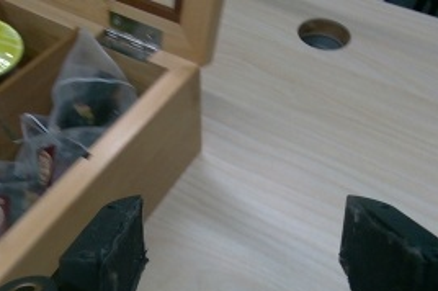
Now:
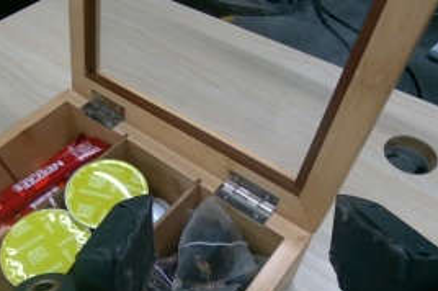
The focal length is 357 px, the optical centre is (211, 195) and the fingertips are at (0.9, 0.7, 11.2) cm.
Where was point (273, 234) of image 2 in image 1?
[156, 67]
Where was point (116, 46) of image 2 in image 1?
out of view
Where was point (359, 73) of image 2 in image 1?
out of view
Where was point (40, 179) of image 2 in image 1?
out of view
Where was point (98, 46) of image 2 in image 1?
out of view
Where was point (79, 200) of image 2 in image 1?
out of view
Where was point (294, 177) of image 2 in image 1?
[172, 4]
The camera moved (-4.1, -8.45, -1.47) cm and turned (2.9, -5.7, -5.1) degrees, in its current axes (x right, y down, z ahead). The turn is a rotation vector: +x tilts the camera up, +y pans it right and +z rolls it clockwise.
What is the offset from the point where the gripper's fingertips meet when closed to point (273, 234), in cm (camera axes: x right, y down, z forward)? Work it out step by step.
Same point in image 1: (156, 67)
Lens distortion: small
With the camera's turn undone = (156, 67) rotated by (-2.9, 5.7, 5.1) degrees = (203, 85)
Shift in y = 85 - 234 = -149 px
Pixels from centre = 85 - 195 = -110 px
Depth = (focal length * move down - pixels from centre * move ahead) / shift = (357 * (-8.45) - (-110) * (-1.47)) / (-149) = (-3016.65 - 161.7) / (-149) = -3178.35 / (-149) = 21.3 cm
Right of the camera = (x - centre x) * depth / focal length = (273 - 211) * 21.3 / 357 = 3.7 cm
Down from the camera = (y - centre y) * depth / focal length = (234 - 195) * 21.3 / 357 = 2.3 cm
From the fingertips = (right, down, depth) - fingertips = (3.7, 2.3, 21.3) - (0.9, 0.7, 11.2) = (2.8, 1.6, 10.1) cm
Between the fingers? no
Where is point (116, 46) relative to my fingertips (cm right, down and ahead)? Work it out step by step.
Same point in image 1: out of view, so can't triangulate
Depth ~ 25.7 cm
Right of the camera = (x - centre x) * depth / focal length = (116 - 211) * 25.7 / 357 = -6.8 cm
Down from the camera = (y - centre y) * depth / focal length = (46 - 195) * 25.7 / 357 = -10.7 cm
From the fingertips = (right, down, depth) - fingertips = (-6.8, -10.7, 25.7) - (0.9, 0.7, 11.2) = (-7.7, -11.4, 14.5) cm
Between the fingers? no
